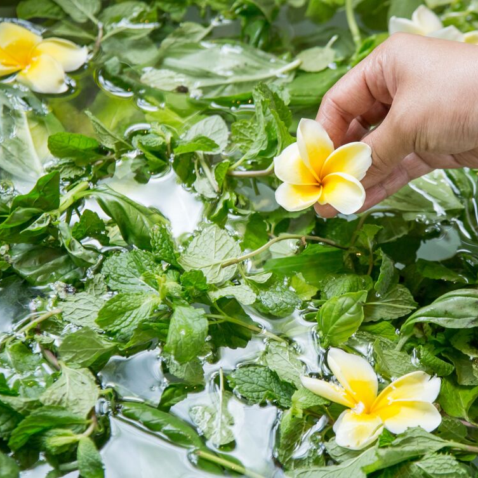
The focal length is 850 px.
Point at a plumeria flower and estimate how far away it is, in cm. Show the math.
Position in the image: (374, 405)
Edge pixels: (303, 385), (439, 412)
Size in the image = √((439 - 303)² + (412 - 385)²) = 139 px
Real size ≈ 7.3 cm
Distance = focal length × real size / size in the image = 850 × 7.3 / 139 = 44.6 cm
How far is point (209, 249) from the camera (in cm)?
48.2
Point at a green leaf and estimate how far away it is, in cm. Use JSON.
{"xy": [472, 310], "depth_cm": 46.0}
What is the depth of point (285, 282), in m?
0.500
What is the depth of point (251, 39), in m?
0.628
